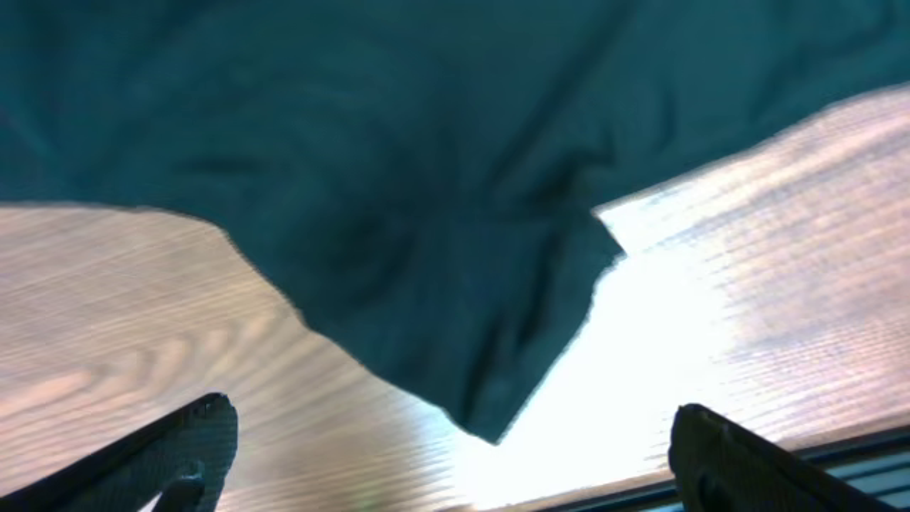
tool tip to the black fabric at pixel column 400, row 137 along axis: 16.9 cm
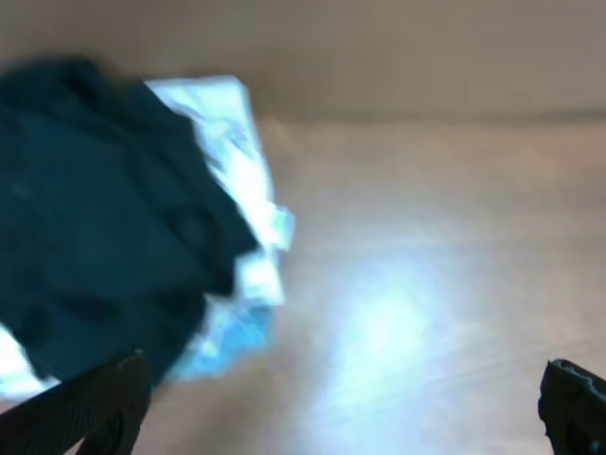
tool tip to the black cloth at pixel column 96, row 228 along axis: 18.0 cm
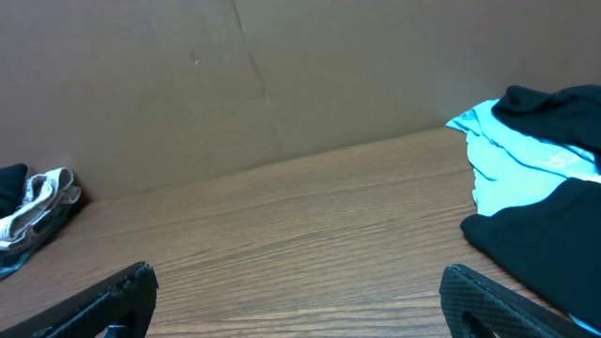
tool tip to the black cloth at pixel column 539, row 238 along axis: 17.2 cm
